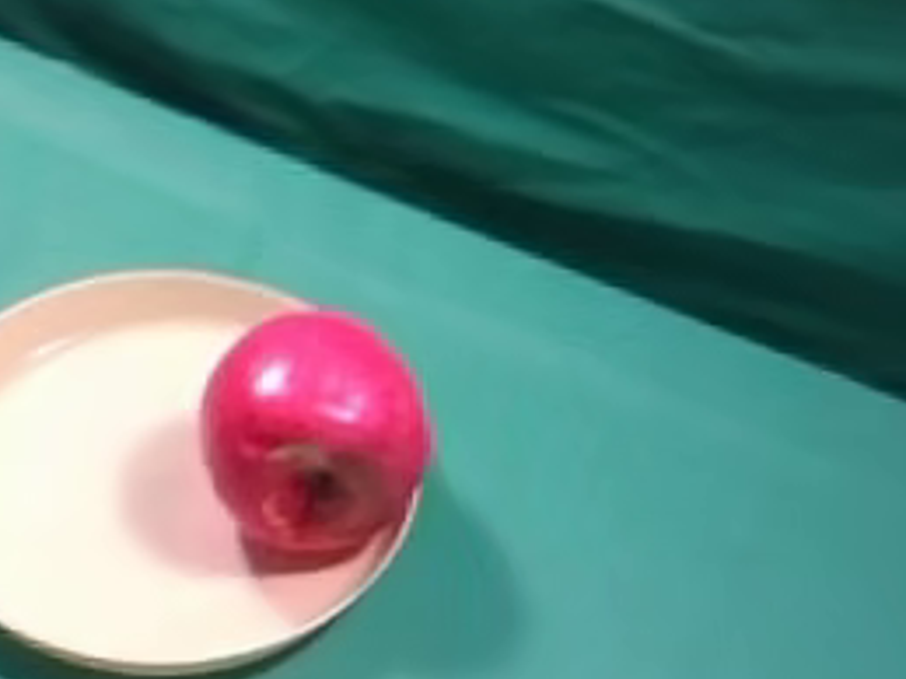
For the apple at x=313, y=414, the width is 0.070 m.
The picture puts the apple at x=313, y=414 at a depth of 0.661 m.
